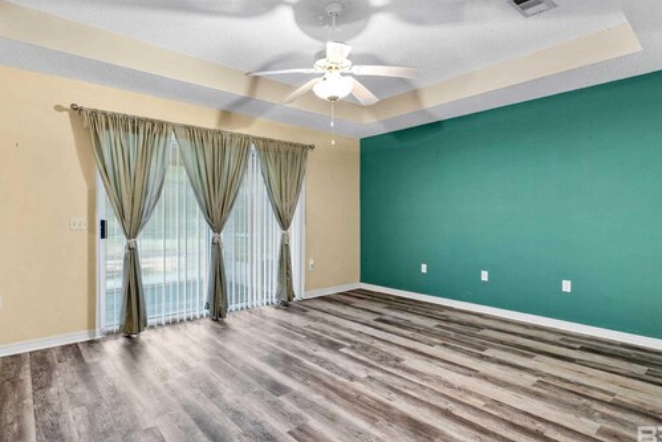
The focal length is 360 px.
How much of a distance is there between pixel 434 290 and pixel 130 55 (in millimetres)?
4665

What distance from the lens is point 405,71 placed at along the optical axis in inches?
110

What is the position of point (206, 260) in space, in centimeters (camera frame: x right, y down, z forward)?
(-154, 48, 428)

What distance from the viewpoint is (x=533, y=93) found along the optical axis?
413 cm

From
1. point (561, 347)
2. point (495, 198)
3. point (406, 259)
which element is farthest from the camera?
point (406, 259)

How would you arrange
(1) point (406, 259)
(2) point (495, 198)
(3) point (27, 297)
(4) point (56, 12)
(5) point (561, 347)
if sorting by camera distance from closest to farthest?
(4) point (56, 12) < (3) point (27, 297) < (5) point (561, 347) < (2) point (495, 198) < (1) point (406, 259)

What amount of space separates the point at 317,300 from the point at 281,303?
1.79 feet

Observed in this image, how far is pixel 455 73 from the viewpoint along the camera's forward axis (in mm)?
4119

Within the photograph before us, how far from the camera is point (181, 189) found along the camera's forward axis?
13.2 ft

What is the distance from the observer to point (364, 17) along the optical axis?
2.85 metres

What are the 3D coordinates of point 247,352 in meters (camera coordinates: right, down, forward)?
(-0.78, 1.19, 3.28)

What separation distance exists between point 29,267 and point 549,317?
538 centimetres

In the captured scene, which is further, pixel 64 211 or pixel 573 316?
pixel 573 316

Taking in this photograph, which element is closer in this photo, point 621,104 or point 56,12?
point 56,12

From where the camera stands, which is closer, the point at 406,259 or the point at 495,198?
the point at 495,198

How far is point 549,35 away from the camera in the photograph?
130 inches

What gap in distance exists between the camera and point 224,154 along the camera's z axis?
14.1ft

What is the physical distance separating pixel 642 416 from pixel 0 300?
16.0 feet

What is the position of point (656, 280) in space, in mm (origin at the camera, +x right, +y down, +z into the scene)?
(3044, 547, 3704)

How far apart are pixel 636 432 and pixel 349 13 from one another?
3.32 meters

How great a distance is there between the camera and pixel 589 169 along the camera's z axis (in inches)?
158

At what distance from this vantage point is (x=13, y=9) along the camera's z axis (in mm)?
2425

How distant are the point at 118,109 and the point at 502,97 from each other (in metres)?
4.26
